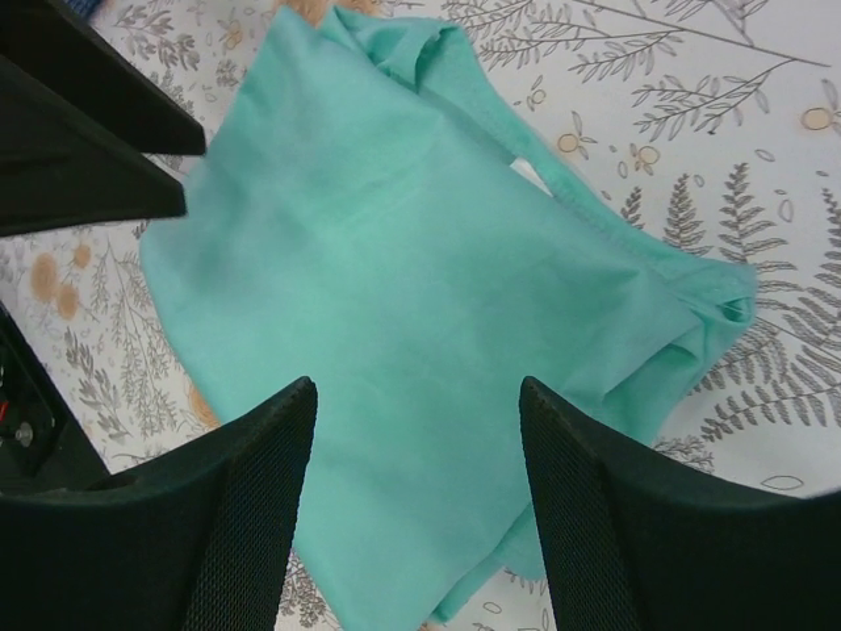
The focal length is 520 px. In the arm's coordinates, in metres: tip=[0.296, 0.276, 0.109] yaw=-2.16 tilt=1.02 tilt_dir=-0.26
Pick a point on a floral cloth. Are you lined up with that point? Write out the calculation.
Floral cloth: at (693, 111)
Going straight down, the gripper lands at: (499, 377)
Gap right in the picture ≈ 0.074 m
Gap up in the picture ≈ 0.106 m
Picture right, in the arm's axes = (cos(yaw), sin(yaw)) = (cos(-2.16), sin(-2.16)) = (-0.556, -0.831)
Picture up, in the arm's axes = (-sin(yaw), cos(yaw)) = (0.831, -0.556)
Move = gap right × picture right + gap up × picture up = 0.074 × (-0.556, -0.831) + 0.106 × (0.831, -0.556) = (0.047, -0.120) m
New position = tip + move = (0.296, 0.276) + (0.047, -0.120) = (0.343, 0.156) m
Distance to move = √(0.047² + (-0.120)²) = 0.129 m
Lined up (within 0.02 m)? 0.129 ≥ 0.02, so no
